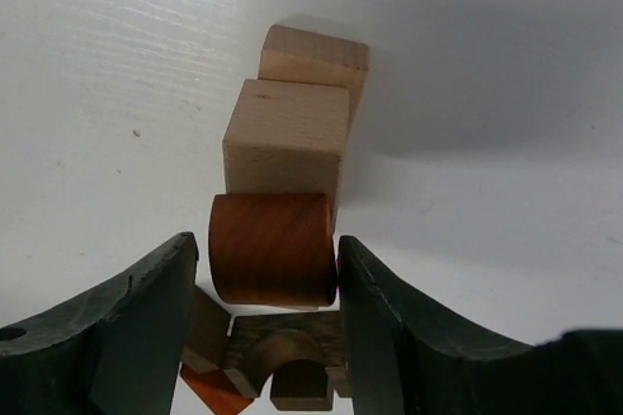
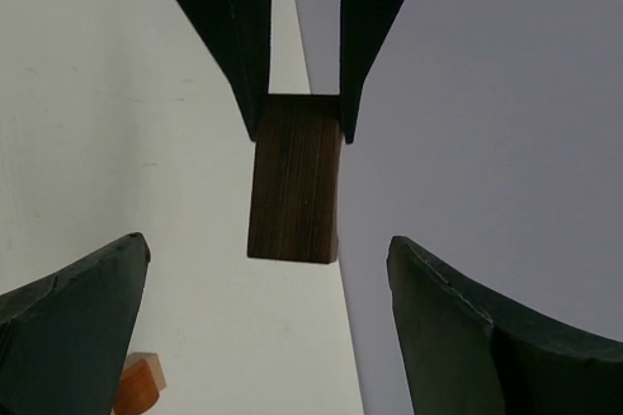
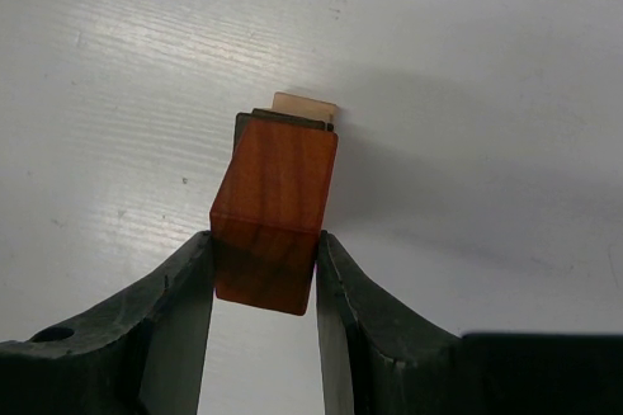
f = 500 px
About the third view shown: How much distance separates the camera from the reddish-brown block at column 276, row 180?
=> Around 14.1 centimeters
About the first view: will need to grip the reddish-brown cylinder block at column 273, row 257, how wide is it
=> Around 3.1 centimeters
